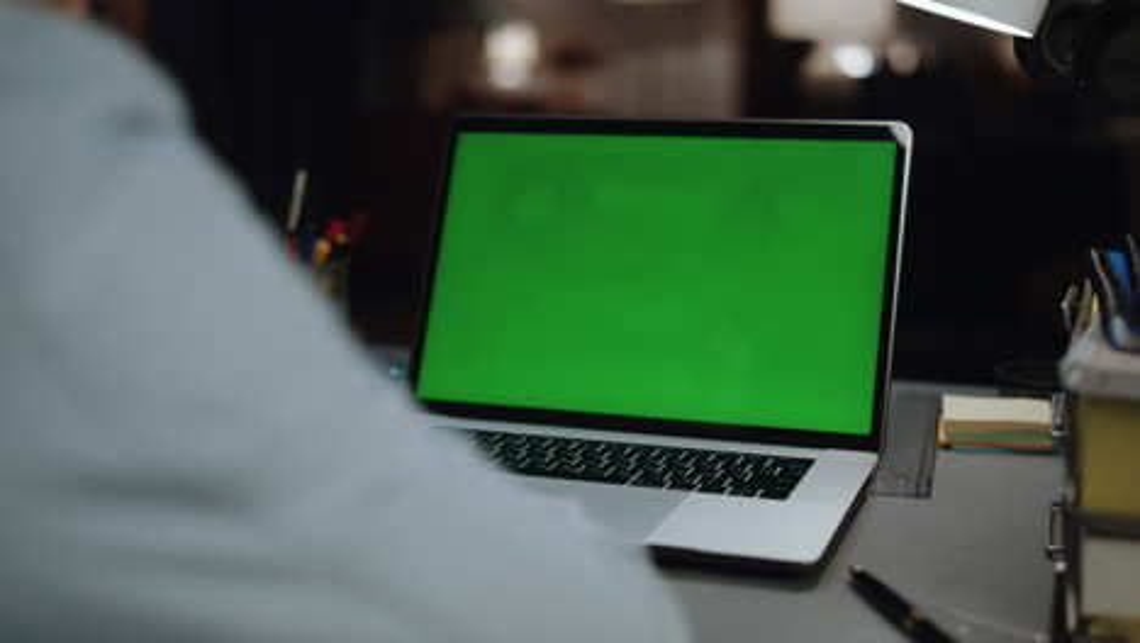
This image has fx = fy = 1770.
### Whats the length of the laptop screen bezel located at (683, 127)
I'd put the laptop screen bezel located at (683, 127) at 34 cm.

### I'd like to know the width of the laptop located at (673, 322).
It measures about 36 cm.

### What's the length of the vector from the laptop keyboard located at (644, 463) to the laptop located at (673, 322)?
About 15 cm, straight-line.

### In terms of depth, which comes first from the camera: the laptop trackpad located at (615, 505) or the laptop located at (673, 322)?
The laptop trackpad, by the look of it.

